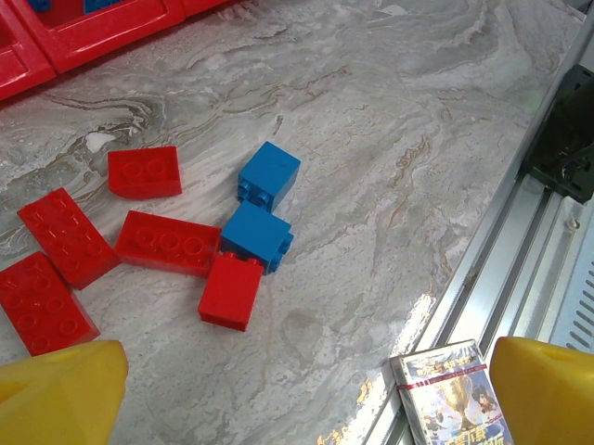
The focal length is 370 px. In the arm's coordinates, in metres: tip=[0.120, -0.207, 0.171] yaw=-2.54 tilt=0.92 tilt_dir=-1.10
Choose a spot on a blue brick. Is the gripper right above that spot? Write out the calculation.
Blue brick: pixel (269, 175)
Where the gripper would land: (263, 387)
Offset right in the image ≈ -0.006 m
Offset up in the image ≈ 0.142 m
Image right, in the arm's axes = (cos(yaw), sin(yaw)) = (cos(-2.54), sin(-2.54)) = (-0.824, -0.566)
Image up, in the arm's axes = (-sin(yaw), cos(yaw)) = (0.566, -0.824)
Move = offset right × image right + offset up × image up = -0.006 × (-0.824, -0.566) + 0.142 × (0.566, -0.824) = (0.085, -0.114) m
Target = tip + move = (0.120, -0.207) + (0.085, -0.114) = (0.205, -0.321) m
Distance to move = √(0.085² + (-0.114)²) = 0.142 m
Lined up (within 0.02 m)? 0.142 ≥ 0.02, so no
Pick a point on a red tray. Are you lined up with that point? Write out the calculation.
Red tray: pixel (72, 37)
Where the gripper would land: (263, 387)
Offset right in the image ≈ -0.165 m
Offset up in the image ≈ 0.243 m
Image right, in the arm's axes = (cos(yaw), sin(yaw)) = (cos(-2.54), sin(-2.54)) = (-0.824, -0.566)
Image up, in the arm's axes = (-sin(yaw), cos(yaw)) = (0.566, -0.824)
Move = offset right × image right + offset up × image up = -0.165 × (-0.824, -0.566) + 0.243 × (0.566, -0.824) = (0.273, -0.107) m
Target = tip + move = (0.120, -0.207) + (0.273, -0.107) = (0.393, -0.314) m
Distance to move = √(0.273² + (-0.107)²) = 0.293 m
Lined up (within 0.02 m)? 0.293 ≥ 0.02, so no
